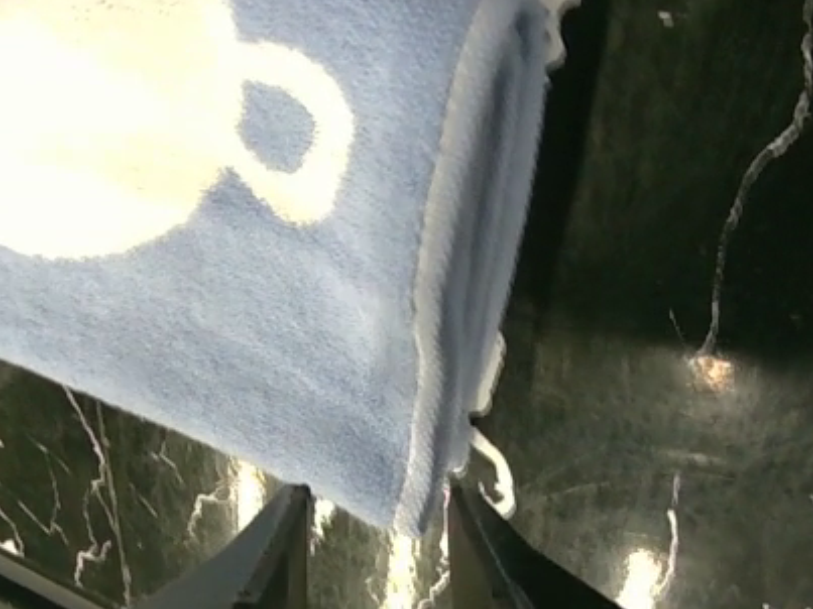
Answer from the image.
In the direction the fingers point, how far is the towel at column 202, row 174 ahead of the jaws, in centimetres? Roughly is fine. 7 centimeters
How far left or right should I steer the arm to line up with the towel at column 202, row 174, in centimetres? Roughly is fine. Left 4 centimeters
